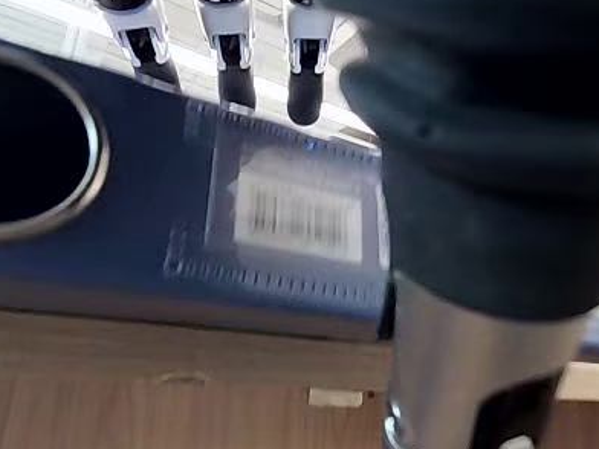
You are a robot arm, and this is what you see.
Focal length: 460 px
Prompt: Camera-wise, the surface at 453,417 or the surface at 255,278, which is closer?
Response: Between the surface at 453,417 and the surface at 255,278, the one more in the foreground is the surface at 453,417.

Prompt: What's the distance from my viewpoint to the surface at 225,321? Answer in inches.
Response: From the viewpoint of this photo, the surface at 225,321 is 4.1 in away.

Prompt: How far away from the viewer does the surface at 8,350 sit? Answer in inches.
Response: The picture puts the surface at 8,350 at a depth of 4.3 in.

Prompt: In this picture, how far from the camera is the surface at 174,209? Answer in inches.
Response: The surface at 174,209 appears at a camera distance of 3.9 in.

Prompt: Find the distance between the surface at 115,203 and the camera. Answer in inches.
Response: The distance between the lens and the surface at 115,203 is 3.7 in.

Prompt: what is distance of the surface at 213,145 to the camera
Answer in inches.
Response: Seen from the camera, the surface at 213,145 lies at a depth of 4.0 in.

